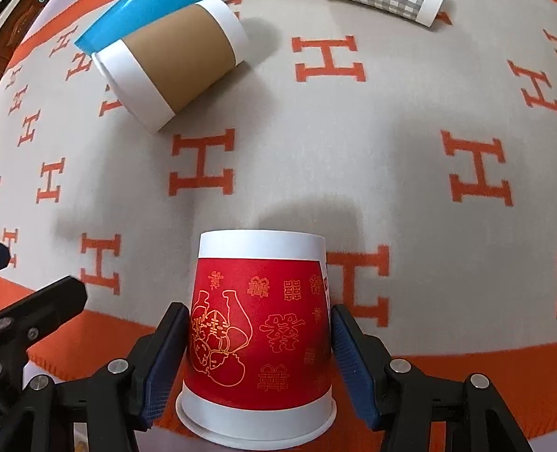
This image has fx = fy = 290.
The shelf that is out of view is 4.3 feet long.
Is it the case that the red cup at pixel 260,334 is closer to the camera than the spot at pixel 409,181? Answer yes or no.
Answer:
yes
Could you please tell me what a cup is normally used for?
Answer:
A cup is normally used for holding drinks.
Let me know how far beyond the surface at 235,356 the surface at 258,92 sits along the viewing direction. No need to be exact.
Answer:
around 3 inches
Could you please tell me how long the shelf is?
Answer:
4.3 feet long.
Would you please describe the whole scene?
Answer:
A red and white object with gold designs sits between two black gripper fingers near the bottom of the view. Beneath it is a pale surface with an orange-red pattern and border. Near the top are a brown and white object, something blue beside it, and part of a patterned object at the edge.
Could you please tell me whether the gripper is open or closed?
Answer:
The gripper is open, with its two black fingers spread apart on either side of an object.
